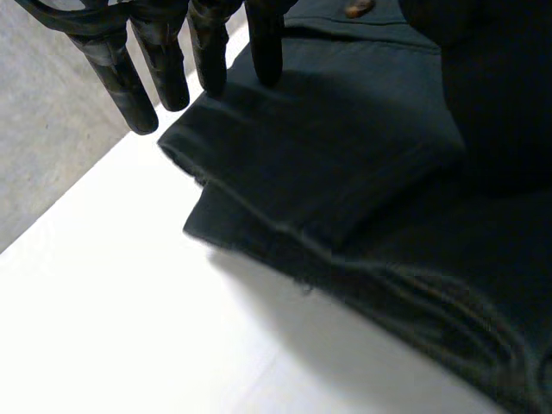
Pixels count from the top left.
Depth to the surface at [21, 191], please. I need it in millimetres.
The camera is 517 millimetres from the surface at [21, 191].
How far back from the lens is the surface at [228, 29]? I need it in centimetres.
About 64.2 centimetres from the camera.
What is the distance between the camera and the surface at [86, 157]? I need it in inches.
21.9 inches.
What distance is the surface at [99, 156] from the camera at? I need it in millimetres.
I'd say 569 millimetres.
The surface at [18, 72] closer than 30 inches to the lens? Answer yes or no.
yes
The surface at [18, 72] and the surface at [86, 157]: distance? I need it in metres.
Roughly 0.145 metres.
